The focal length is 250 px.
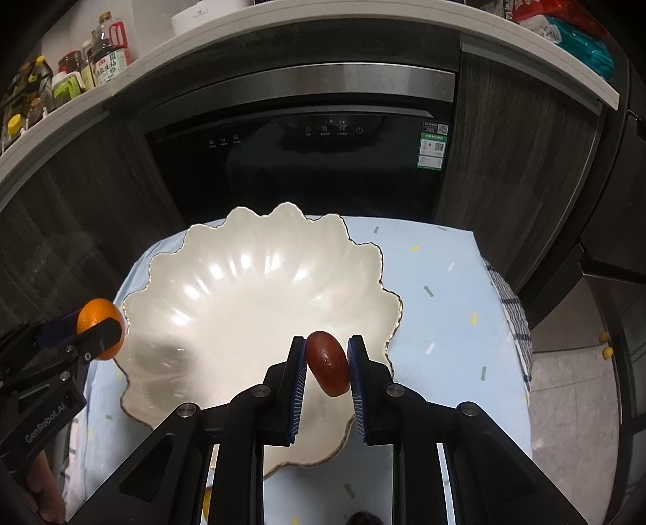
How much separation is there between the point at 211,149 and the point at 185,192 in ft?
0.470

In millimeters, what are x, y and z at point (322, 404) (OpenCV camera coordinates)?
(-3, 109, 195)

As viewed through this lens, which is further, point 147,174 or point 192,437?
point 147,174

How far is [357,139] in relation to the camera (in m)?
0.352

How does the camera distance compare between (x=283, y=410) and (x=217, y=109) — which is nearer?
(x=283, y=410)

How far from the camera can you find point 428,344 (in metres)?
0.233

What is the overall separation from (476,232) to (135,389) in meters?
0.599

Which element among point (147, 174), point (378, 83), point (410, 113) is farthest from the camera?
point (147, 174)

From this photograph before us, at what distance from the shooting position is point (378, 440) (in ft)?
0.215

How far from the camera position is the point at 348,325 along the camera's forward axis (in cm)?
23.9

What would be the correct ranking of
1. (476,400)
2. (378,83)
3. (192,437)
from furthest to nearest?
(378,83), (476,400), (192,437)

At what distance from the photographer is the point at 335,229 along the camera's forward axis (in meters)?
0.261

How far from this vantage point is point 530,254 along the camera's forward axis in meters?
0.452

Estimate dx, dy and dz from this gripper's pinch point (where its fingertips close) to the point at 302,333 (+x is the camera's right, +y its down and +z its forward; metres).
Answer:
(-0.025, 0.021, 0.120)

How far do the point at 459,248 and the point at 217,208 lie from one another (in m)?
0.489

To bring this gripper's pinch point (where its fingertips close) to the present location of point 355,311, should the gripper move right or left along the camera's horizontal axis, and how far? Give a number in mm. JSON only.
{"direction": "right", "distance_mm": 27}

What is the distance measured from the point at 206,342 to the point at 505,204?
539mm

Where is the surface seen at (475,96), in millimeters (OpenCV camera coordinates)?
(220, -266, 245)

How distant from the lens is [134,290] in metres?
0.304

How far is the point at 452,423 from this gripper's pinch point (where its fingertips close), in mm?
78

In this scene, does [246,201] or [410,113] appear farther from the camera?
[246,201]

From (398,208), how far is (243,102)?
0.335 meters

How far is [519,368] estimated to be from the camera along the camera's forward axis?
19.1 centimetres

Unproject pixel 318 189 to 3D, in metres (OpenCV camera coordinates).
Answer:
(-0.014, -0.162, 0.442)

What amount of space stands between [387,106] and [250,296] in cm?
32.9

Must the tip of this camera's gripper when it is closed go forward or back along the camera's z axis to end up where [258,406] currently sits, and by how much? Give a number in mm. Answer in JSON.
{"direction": "back", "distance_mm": 59}

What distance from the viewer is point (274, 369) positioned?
9.5 centimetres
